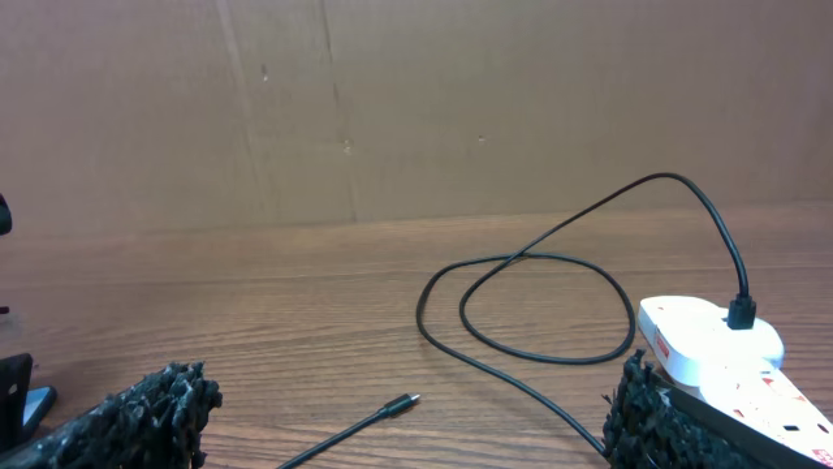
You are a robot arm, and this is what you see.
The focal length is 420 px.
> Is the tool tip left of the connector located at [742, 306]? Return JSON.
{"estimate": true}
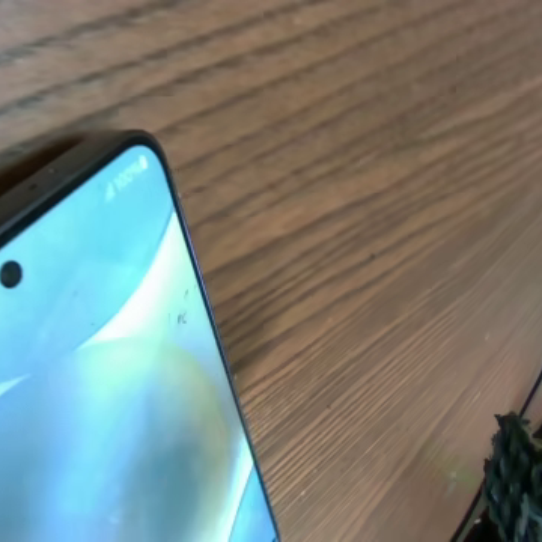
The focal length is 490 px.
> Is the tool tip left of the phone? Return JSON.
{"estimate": false}
